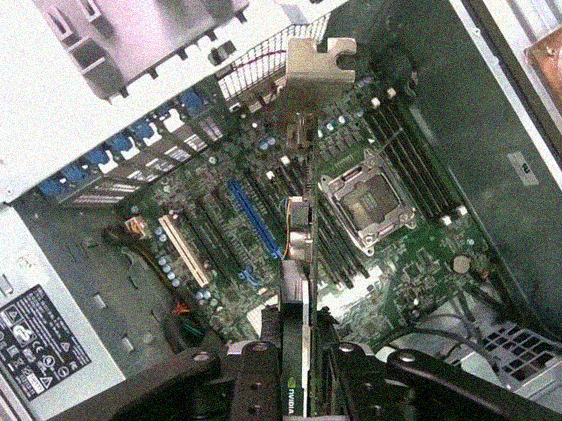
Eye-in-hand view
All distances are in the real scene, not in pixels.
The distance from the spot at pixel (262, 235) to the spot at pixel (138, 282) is 13 centimetres.
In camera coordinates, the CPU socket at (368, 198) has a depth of 38 centimetres.
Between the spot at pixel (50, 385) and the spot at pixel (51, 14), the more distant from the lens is the spot at pixel (51, 14).
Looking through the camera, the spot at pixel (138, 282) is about 33 centimetres away.
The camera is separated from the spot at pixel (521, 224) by 31 centimetres.
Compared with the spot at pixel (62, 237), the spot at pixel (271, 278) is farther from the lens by 12 centimetres.
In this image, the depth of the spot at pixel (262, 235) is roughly 37 centimetres.
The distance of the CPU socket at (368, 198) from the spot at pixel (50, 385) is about 32 centimetres.
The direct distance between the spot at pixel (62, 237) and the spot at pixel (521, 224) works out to 39 centimetres.
